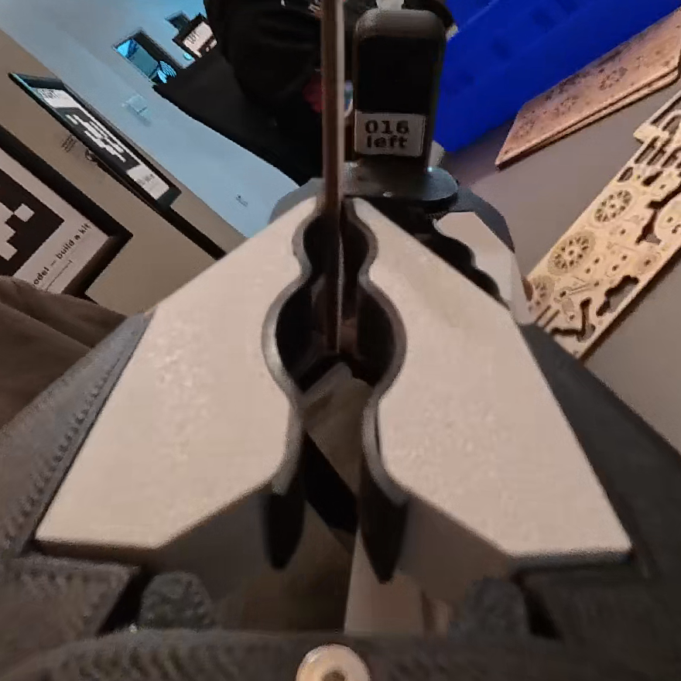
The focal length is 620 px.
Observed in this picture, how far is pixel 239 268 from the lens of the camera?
0.10 metres

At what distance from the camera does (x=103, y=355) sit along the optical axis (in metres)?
0.09

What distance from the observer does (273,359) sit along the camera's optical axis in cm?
8.8

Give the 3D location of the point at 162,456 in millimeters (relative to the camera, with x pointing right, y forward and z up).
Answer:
(-21, 76, -13)

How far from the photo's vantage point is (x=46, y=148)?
4013mm

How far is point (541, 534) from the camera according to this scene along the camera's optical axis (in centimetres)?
6.9

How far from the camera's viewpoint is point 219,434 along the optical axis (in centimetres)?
7.8

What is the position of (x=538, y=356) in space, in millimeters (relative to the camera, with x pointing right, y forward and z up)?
(28, 90, -2)

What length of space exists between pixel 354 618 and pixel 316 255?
0.837 ft

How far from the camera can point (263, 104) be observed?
1.25 m

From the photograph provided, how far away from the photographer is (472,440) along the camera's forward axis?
3.07 inches

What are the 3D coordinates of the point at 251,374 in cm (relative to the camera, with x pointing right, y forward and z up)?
(-1.2, 8.6, -0.4)

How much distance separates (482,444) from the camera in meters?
0.08
